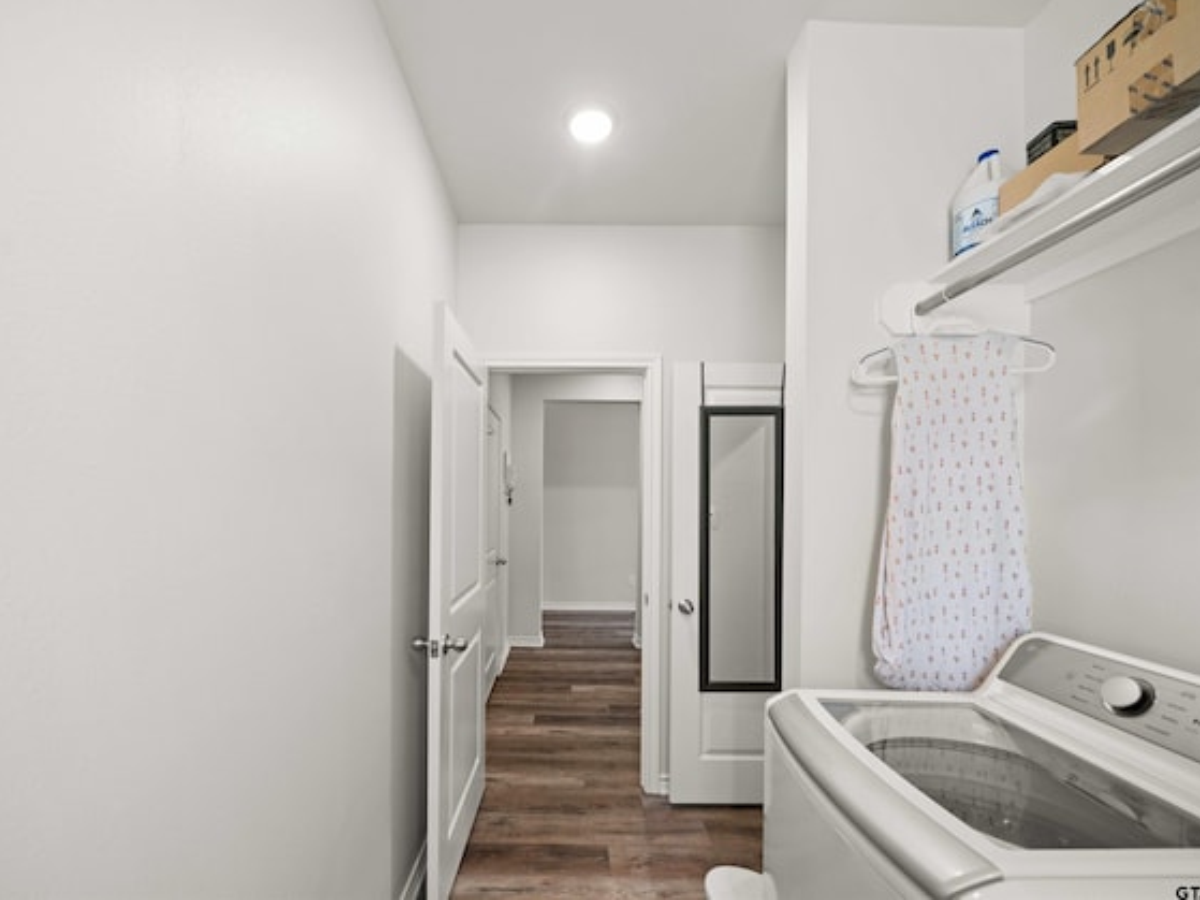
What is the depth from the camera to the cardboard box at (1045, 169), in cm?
129.1
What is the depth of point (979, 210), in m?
1.554
